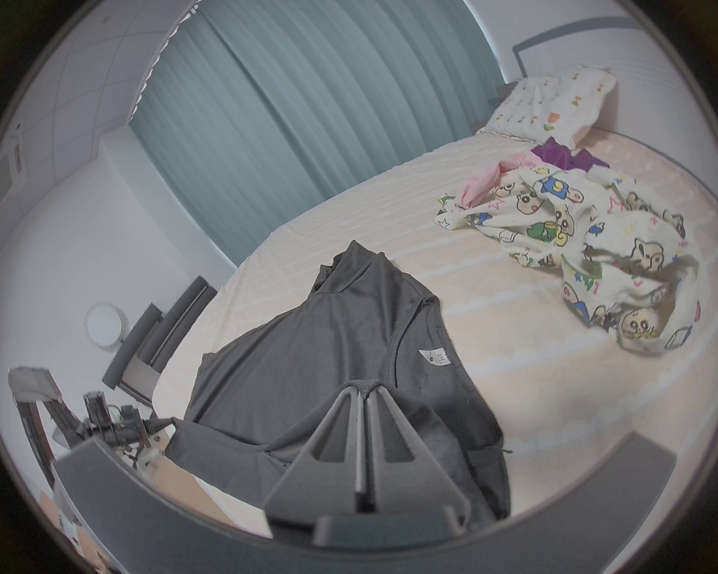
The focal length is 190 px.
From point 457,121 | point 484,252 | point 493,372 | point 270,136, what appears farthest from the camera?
point 270,136

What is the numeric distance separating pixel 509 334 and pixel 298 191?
1793 mm

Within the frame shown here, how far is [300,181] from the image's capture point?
1.50m

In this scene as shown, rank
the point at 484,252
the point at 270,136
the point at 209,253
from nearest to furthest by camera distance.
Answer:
the point at 484,252
the point at 270,136
the point at 209,253

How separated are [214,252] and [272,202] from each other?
47.86 inches

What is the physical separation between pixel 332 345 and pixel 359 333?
0.152ft

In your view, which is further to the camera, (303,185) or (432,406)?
(303,185)

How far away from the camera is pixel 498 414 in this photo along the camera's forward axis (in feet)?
0.41

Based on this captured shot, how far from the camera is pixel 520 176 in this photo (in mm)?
192

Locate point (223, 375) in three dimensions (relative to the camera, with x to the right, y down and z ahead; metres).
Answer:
(-0.300, 0.196, 0.353)

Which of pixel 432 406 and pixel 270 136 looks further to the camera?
pixel 270 136

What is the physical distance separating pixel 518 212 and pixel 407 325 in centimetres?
22.0

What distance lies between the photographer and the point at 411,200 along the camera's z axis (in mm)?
516

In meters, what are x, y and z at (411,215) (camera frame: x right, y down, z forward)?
(0.130, -0.178, 0.454)

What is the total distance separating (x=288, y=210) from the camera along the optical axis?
5.645 ft

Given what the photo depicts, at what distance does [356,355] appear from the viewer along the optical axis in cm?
24.0

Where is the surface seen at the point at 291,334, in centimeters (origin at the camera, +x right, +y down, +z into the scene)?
(-12.5, 8.8, 34.5)

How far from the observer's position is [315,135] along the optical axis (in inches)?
47.71

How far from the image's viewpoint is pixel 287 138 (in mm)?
1244

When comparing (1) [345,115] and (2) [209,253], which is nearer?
(1) [345,115]

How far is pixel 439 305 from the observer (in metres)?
0.23

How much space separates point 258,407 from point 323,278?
0.871 ft

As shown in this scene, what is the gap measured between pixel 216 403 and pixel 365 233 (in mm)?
536
